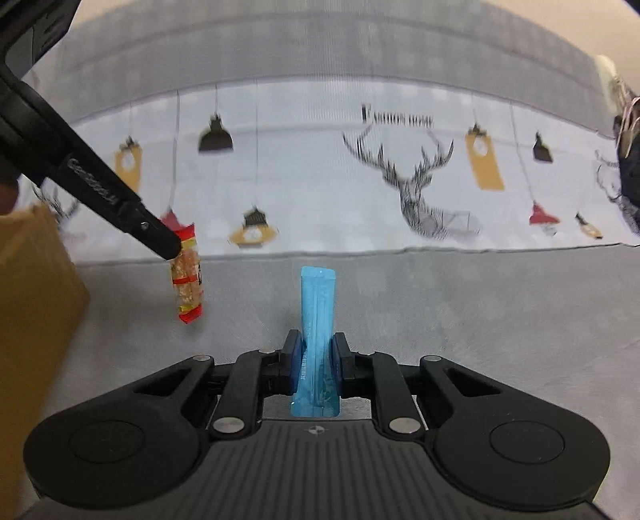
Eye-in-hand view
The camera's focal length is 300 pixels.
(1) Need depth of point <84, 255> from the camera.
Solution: approximately 37 cm
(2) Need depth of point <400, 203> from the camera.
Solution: approximately 40 cm
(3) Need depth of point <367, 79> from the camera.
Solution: approximately 41 cm
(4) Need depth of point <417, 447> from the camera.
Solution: approximately 5 cm
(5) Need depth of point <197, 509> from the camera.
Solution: approximately 3 cm
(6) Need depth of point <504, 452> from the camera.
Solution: approximately 4 cm
